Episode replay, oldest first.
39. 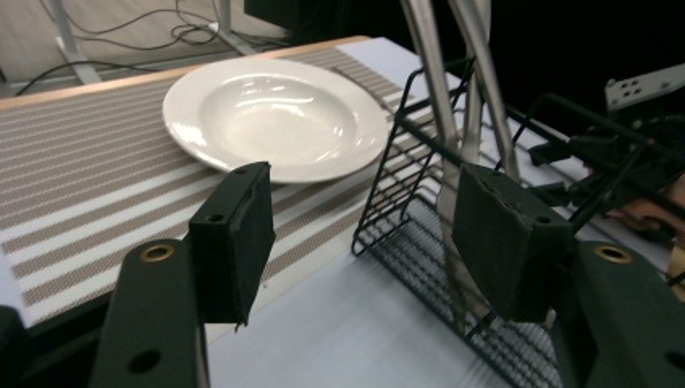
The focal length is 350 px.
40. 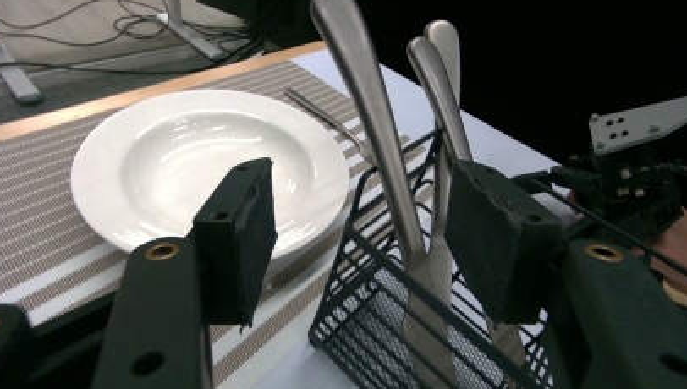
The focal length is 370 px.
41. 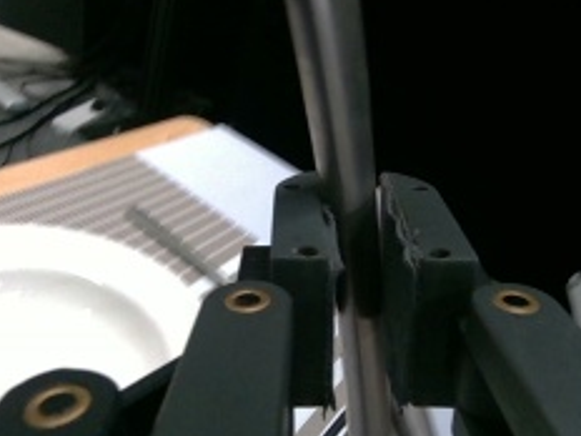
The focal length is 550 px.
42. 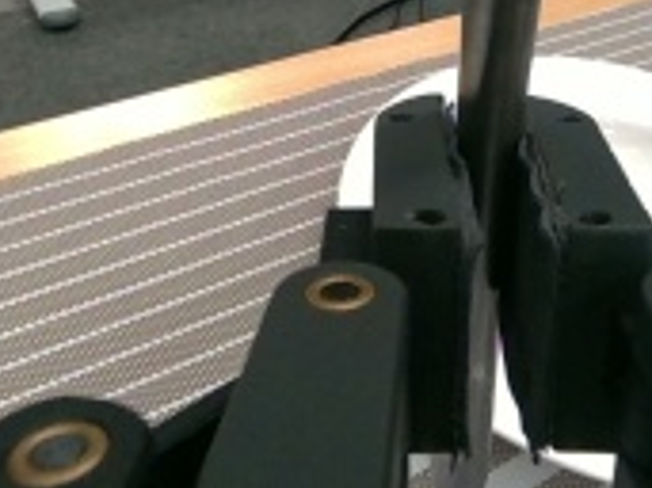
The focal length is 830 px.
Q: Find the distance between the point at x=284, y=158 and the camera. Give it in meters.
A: Depth: 0.36 m.
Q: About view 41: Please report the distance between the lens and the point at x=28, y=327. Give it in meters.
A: Depth: 0.31 m.
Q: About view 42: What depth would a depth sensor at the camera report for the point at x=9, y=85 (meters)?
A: Around 1.43 m.
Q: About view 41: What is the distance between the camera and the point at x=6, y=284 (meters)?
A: It's roughly 0.32 m from the lens.
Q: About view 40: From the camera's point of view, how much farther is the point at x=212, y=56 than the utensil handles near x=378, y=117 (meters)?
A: It's 1.63 m farther away.
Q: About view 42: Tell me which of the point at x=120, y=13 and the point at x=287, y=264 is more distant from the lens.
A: My answer is the point at x=120, y=13.
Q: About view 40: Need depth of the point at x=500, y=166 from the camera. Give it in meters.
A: The depth is 0.44 m.
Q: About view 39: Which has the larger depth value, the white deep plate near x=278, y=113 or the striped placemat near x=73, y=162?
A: The white deep plate sits farther back.
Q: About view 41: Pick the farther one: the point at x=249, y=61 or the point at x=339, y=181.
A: The point at x=249, y=61 is deeper.
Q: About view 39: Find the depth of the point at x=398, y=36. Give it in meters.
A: I'd say 1.55 m.
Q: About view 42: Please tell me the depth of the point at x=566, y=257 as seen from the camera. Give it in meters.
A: It's 0.08 m away.
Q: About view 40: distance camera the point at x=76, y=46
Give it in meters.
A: Close to 1.62 m.
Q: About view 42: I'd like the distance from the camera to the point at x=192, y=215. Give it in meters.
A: The camera is 0.33 m from the point at x=192, y=215.
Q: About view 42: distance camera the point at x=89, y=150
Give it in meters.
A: Close to 0.37 m.
